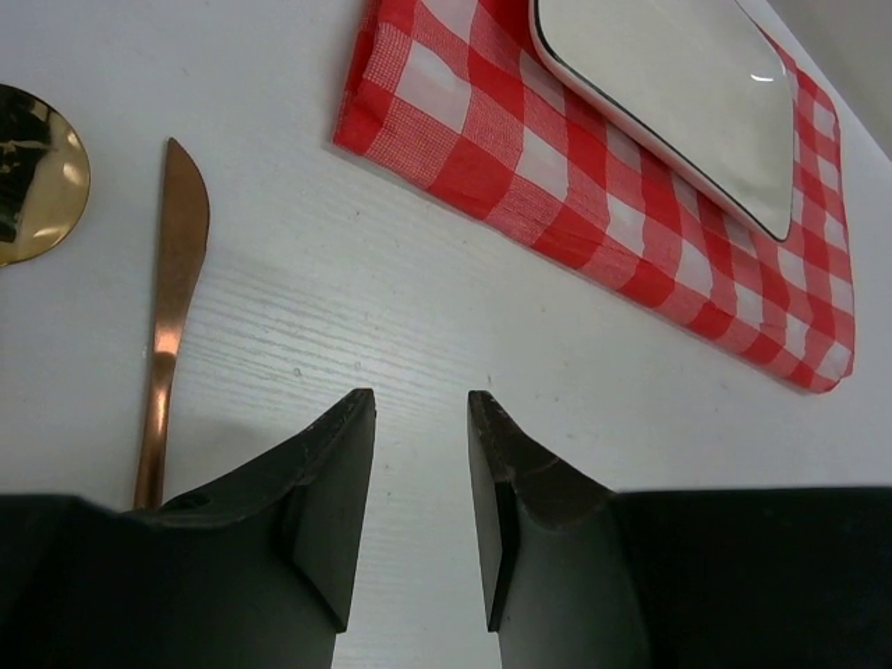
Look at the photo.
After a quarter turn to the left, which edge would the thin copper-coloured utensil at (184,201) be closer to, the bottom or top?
bottom
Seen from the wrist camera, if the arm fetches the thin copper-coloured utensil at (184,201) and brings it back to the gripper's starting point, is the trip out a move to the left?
yes
